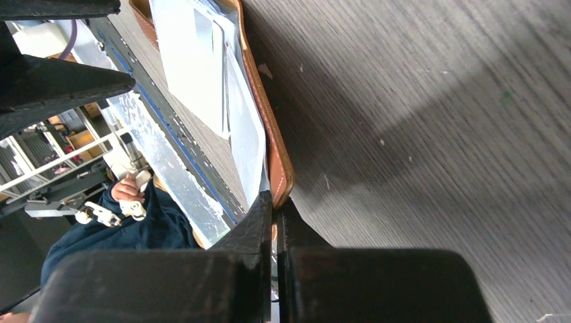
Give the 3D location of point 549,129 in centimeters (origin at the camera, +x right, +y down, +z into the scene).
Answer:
(6.1, -0.8, 6.6)

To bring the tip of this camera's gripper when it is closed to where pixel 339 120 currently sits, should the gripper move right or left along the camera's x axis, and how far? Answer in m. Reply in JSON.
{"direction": "right", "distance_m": 0.026}

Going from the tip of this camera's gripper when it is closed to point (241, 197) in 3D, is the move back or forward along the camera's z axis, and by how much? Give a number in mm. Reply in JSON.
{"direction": "forward", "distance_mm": 146}

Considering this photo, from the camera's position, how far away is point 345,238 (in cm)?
17.2

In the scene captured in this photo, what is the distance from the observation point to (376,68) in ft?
0.304

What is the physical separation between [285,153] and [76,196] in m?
1.094

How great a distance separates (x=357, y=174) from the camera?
130 mm

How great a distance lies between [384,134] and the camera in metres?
0.105

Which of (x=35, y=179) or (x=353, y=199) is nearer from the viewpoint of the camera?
(x=353, y=199)

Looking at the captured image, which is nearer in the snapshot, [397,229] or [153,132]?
[397,229]

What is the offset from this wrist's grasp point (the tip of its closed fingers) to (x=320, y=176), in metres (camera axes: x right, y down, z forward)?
(0.024, -0.012, 0.006)

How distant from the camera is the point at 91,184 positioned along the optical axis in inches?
39.44

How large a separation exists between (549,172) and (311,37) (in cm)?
8.2

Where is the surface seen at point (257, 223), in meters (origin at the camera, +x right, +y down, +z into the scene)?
(-0.008, 0.020, 0.101)

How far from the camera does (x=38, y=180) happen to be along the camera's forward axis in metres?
3.205

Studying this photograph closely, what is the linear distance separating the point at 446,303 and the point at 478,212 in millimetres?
77

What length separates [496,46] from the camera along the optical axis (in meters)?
0.065

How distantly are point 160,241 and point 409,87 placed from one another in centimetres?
110.5

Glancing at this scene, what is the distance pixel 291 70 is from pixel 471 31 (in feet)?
0.233

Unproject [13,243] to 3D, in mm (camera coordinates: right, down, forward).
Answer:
(-3052, 887, 3272)

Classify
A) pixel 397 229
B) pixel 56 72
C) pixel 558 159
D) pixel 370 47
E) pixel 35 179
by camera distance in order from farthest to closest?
pixel 35 179 > pixel 56 72 > pixel 397 229 > pixel 370 47 > pixel 558 159

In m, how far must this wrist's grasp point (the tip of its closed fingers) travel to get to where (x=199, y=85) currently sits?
0.085

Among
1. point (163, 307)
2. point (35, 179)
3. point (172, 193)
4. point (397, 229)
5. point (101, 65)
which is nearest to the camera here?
point (163, 307)

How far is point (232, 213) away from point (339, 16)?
0.302 metres

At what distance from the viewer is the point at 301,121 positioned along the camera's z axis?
0.141 metres

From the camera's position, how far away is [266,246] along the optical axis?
3.23 inches

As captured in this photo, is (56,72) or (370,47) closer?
(370,47)
